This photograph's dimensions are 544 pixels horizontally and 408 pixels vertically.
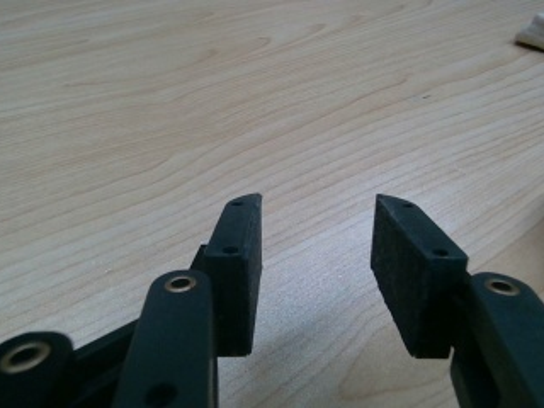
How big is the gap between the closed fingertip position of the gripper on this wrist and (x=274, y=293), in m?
0.036

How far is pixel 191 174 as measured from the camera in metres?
0.177

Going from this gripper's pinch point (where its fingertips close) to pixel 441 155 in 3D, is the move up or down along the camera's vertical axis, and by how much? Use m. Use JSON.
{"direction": "up", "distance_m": 0.032}

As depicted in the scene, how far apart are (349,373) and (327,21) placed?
268 mm

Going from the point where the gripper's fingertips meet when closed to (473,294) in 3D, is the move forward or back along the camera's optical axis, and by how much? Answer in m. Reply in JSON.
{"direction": "back", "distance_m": 0.047}

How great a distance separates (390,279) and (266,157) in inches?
4.27

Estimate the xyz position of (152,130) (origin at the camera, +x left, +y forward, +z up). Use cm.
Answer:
(6.4, 20.0, 4.0)

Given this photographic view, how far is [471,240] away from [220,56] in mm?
195

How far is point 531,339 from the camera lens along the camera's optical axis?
54 mm

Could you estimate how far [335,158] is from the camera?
0.184m

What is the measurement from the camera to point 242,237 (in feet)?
0.262

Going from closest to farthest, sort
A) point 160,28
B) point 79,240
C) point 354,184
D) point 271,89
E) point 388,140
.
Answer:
point 79,240 → point 354,184 → point 388,140 → point 271,89 → point 160,28

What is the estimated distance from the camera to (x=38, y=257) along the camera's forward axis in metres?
0.146

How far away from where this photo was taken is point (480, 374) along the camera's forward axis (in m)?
0.062

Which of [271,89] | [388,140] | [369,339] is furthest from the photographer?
[271,89]

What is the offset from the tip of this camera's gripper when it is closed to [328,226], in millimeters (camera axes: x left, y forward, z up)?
(-11, 43, -2)

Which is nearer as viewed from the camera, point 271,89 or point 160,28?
point 271,89

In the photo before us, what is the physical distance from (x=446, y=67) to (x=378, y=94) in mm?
63

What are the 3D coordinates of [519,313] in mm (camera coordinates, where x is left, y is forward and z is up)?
(-41, 59, -18)

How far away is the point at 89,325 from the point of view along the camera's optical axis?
0.420 feet

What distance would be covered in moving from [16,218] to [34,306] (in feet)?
0.156

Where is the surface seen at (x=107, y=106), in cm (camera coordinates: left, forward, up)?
(9.4, 21.5, 5.6)

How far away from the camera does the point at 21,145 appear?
0.192m

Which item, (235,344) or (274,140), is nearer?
(235,344)

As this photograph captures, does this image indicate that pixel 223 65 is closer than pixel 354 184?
No

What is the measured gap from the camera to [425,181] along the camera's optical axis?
0.174 metres

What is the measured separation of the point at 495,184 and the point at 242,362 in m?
0.141
